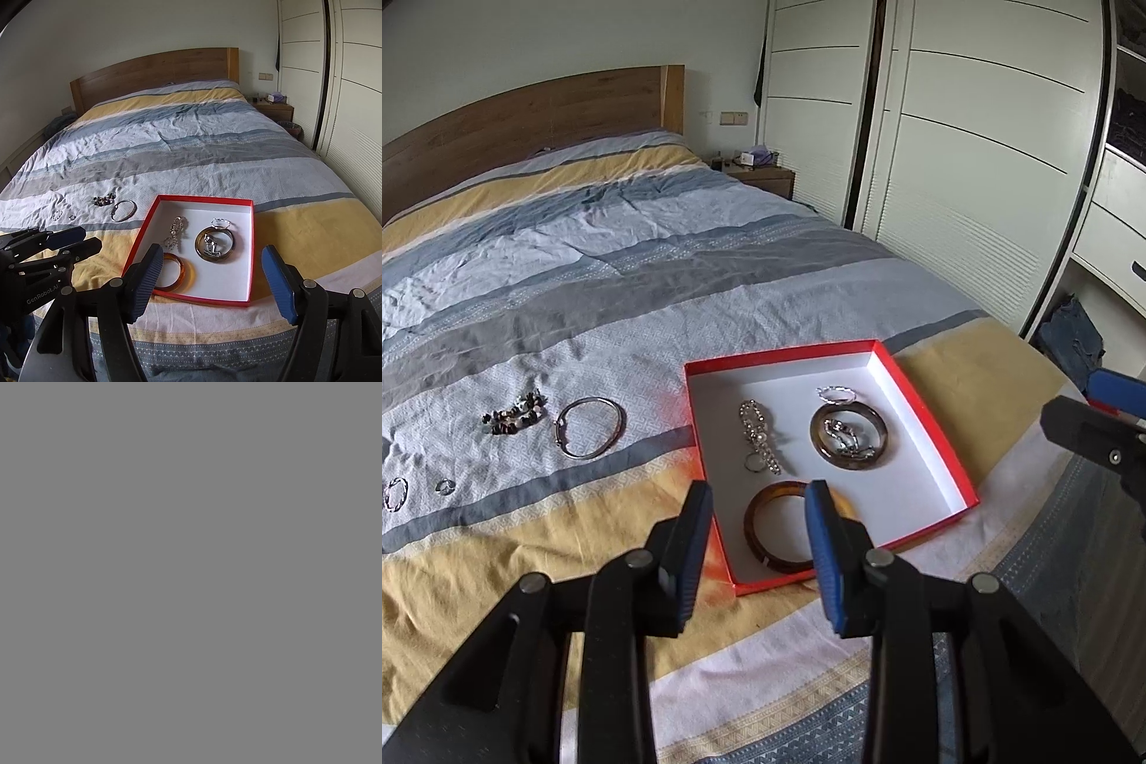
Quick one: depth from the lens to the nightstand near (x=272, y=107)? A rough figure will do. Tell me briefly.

Its depth is about 1492 millimetres.

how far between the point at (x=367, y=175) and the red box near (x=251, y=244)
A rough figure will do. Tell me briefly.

roughly 1072 millimetres

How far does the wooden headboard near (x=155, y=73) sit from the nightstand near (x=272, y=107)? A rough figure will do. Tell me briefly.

1219 millimetres

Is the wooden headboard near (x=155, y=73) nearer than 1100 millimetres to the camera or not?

no

